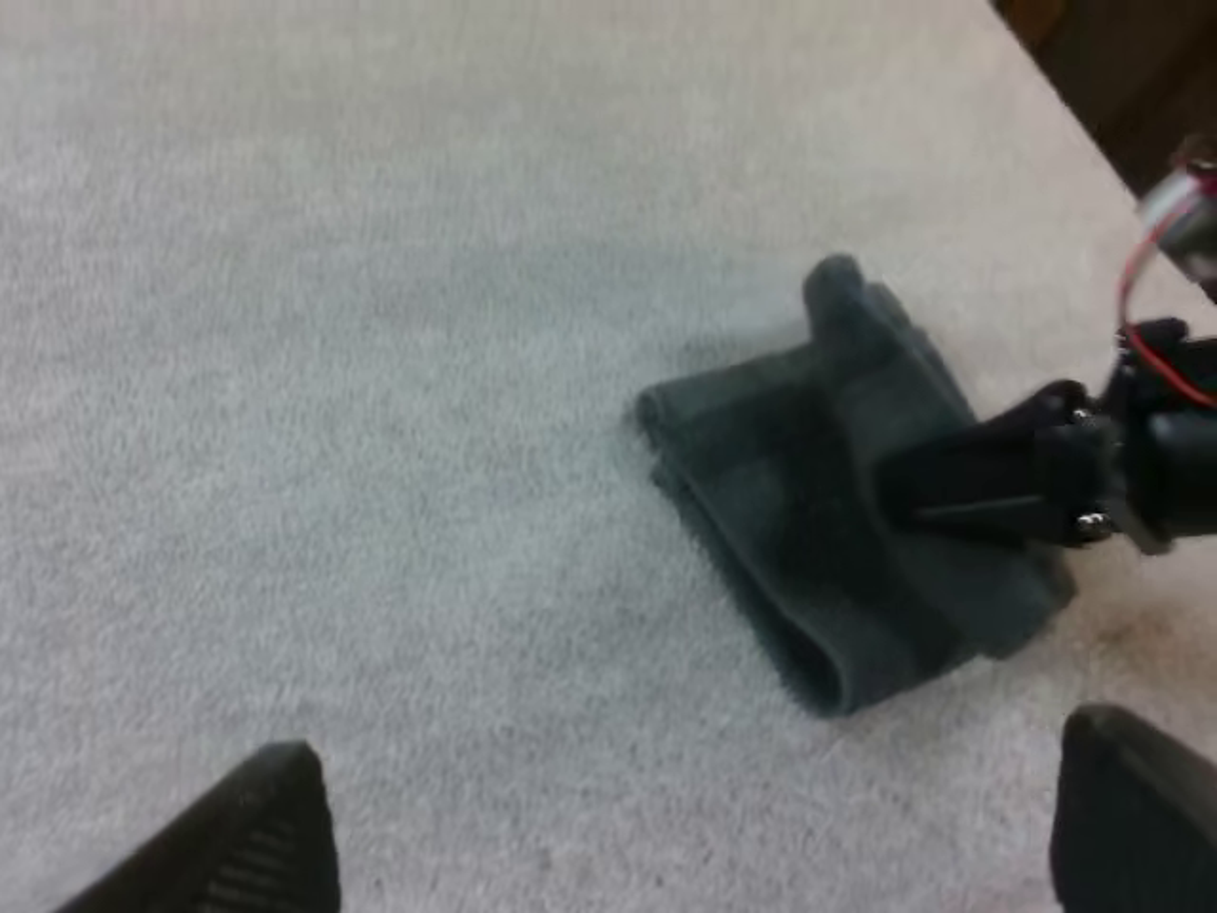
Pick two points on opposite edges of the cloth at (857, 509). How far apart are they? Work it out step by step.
Physical span ~ 14.3 cm
Edges: (759, 359), (958, 661)
Apparent span = sqrt((958 - 759)**2 + (661 - 359)**2) = 362 px
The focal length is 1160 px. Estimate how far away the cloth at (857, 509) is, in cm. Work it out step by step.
Depth = focal length * physical span / apparent span = 1160 * 14.3 / 362 = 45.8 cm
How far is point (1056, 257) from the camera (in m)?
0.600
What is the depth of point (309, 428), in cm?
39.7
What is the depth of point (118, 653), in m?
0.338
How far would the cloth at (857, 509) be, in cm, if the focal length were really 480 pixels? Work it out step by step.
Depth = focal length * physical span / apparent span = 480 * 14.3 / 362 = 19.0 cm
